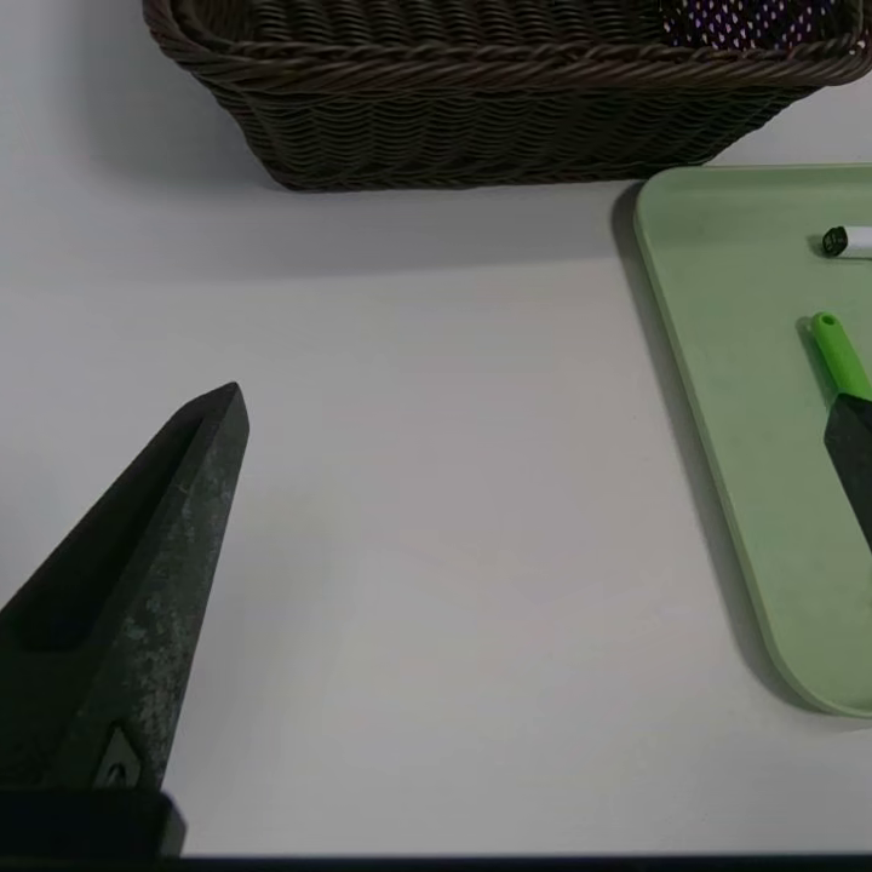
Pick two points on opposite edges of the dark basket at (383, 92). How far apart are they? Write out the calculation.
True size ≈ 24.1 cm
Edges: (216, 95), (807, 95)
Apparent size = 807 - 216 = 591 px
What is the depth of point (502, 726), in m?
0.277
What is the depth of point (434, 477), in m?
0.315
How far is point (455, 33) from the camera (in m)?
0.424
